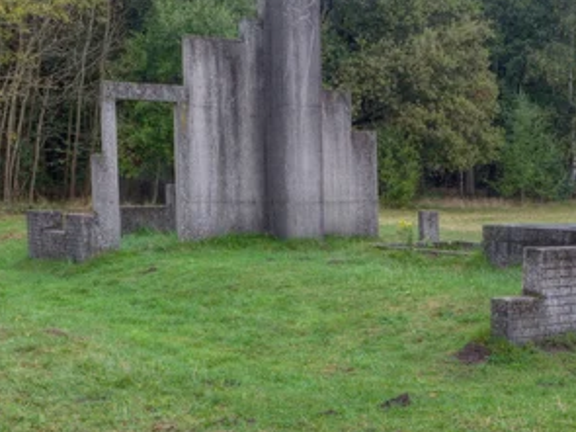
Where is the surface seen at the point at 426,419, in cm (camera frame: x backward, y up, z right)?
(-713, -148, 101)

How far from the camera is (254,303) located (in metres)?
12.9

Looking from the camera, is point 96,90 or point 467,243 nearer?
point 467,243

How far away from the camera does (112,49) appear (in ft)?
122

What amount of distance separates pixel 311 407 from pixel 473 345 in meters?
2.53

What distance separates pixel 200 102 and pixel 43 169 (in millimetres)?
21520

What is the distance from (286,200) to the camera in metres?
19.5

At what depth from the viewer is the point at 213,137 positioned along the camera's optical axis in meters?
19.3

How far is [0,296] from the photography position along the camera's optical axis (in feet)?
49.6

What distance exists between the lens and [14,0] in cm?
3217

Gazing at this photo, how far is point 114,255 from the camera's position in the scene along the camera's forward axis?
59.2ft

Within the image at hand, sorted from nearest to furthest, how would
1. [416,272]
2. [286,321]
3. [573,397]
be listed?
[573,397] < [286,321] < [416,272]

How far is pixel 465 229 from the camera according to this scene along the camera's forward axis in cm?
2834

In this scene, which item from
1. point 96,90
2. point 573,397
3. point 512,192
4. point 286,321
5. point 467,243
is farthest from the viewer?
point 512,192

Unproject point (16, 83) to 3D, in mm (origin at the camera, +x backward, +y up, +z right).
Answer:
(-33973, 4429, -8982)

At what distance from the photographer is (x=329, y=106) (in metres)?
20.1

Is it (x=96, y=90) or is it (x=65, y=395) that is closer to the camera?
(x=65, y=395)

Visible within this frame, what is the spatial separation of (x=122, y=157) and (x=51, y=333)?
1019 inches

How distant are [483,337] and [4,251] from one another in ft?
45.2

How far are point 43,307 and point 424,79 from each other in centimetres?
2816

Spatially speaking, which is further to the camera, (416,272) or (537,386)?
(416,272)

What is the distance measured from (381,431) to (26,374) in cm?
352

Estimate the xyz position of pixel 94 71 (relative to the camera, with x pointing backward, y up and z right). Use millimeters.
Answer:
(-37962, 5428, -7199)
